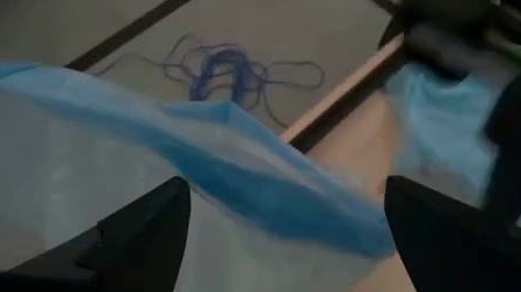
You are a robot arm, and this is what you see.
Of point (479, 98) and point (239, 14), the more remote from the camera is point (239, 14).
Along the camera's viewing axis, point (487, 28) is 0.50 meters out.
From the camera's viewpoint, the farther of point (245, 22) and point (457, 218) is point (245, 22).
Point (275, 71) appears at a camera distance of 1.44 meters.
